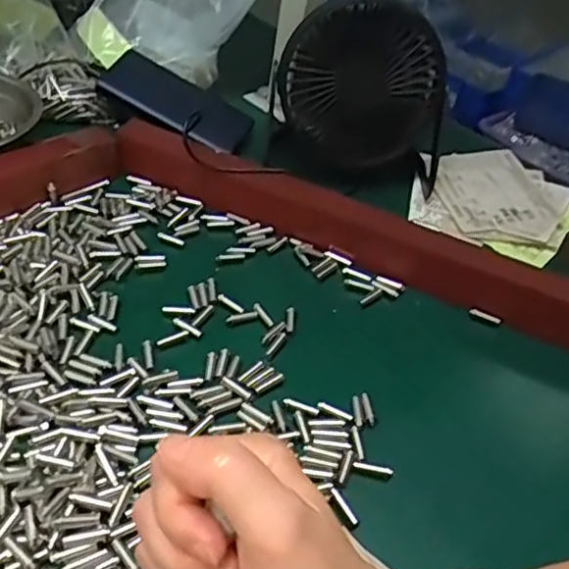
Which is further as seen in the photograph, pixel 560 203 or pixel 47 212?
pixel 560 203

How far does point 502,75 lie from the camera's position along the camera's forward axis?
1.794m

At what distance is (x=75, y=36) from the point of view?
576 mm

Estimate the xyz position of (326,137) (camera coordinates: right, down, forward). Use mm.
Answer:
(36, -126, 552)

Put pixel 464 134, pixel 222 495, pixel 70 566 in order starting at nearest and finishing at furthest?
pixel 222 495
pixel 70 566
pixel 464 134

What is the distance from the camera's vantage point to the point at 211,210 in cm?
49.7

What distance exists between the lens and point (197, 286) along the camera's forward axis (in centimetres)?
42.6

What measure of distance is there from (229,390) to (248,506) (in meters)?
0.174

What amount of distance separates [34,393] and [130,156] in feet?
0.732

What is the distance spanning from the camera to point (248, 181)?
46.8 cm

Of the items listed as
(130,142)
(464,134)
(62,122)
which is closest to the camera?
(130,142)

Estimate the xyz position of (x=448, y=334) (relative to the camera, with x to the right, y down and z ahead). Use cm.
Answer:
(11.3, 3.4, 44.2)

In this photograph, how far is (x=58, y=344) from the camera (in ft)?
1.233

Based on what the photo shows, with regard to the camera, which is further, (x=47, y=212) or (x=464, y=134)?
(x=464, y=134)

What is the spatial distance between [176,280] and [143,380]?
89 millimetres

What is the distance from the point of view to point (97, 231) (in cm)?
45.1

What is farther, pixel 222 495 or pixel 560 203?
pixel 560 203

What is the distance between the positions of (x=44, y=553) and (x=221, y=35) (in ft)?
1.470

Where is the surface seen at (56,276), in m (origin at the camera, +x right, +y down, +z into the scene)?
(-0.151, -0.005, 0.418)

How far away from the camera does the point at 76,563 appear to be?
0.284 metres

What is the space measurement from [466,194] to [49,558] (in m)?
0.411

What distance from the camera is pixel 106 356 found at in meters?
0.377

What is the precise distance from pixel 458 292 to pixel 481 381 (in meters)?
0.071
